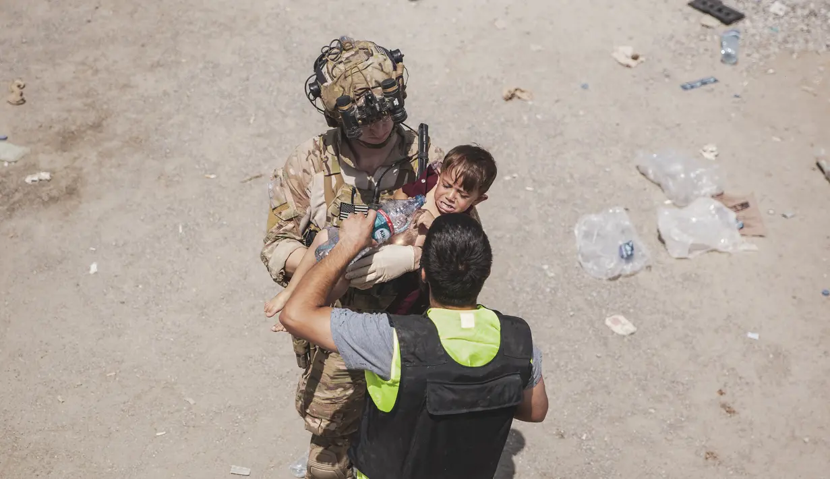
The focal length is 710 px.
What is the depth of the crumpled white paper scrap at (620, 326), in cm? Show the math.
Opposite edges: (609, 316), (631, 334)
True size ~ 21.7 cm
Size in the image = sqrt((631 - 609)**2 + (334 - 316)**2) = 28 px
Distance from the camera = focal length * true size / size in the image = 710 * 21.7 / 28 = 550.2 cm
